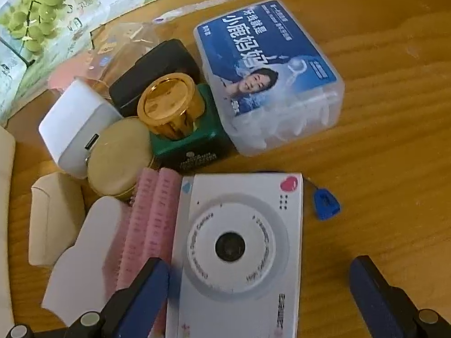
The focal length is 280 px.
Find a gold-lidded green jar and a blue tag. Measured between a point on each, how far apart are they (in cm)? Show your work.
Gold-lidded green jar: at (177, 115), depth ≈ 11.5 cm
Blue tag: at (326, 204), depth ≈ 12.9 cm
Offset in the image plane ≈ 7.8 cm
Depth offset = 12.9 - 11.5 = 1.4 cm
Distance = √(offset in the image plane² + depth offset²) = √(7.8² + 1.4²) = 7.9 cm
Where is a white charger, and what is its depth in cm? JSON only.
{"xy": [77, 129], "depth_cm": 14.6}
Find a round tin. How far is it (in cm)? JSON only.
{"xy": [120, 161], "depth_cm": 14.5}
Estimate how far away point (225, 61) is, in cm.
13.1
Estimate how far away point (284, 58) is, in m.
0.12
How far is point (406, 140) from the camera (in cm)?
13.5
